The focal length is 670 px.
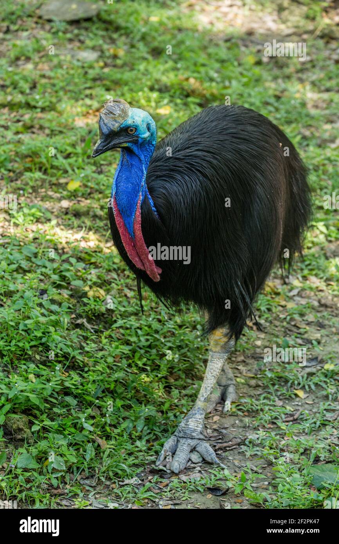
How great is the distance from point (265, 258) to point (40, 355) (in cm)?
153

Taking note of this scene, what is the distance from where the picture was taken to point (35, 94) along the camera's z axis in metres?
6.90

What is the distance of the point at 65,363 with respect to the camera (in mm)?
4312

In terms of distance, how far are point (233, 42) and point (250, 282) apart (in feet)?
18.1

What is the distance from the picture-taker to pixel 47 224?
5.40 m

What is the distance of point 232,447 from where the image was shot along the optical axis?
13.8 ft

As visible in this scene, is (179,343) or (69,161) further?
(69,161)

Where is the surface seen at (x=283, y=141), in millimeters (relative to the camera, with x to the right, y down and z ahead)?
(781, -891, 4609)

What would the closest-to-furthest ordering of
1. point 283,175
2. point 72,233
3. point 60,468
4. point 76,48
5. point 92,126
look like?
point 60,468 < point 283,175 < point 72,233 < point 92,126 < point 76,48

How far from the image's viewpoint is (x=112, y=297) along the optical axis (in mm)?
5027

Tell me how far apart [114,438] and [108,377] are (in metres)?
0.45

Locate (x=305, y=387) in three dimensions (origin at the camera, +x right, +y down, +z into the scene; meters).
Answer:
(0.95, 0.81, 4.70)

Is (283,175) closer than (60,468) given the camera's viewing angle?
No

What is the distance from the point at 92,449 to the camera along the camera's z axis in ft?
12.6

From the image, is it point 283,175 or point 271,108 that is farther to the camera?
point 271,108

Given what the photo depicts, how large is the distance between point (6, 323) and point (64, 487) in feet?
3.62

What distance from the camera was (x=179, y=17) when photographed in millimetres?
8867

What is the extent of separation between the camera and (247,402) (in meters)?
4.62

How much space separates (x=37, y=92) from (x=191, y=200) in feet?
12.4

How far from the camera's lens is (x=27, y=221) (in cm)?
534

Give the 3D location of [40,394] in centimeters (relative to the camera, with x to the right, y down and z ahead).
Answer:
(-74, 70, 387)

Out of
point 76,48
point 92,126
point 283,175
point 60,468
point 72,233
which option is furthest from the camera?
point 76,48

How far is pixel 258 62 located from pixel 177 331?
4876mm
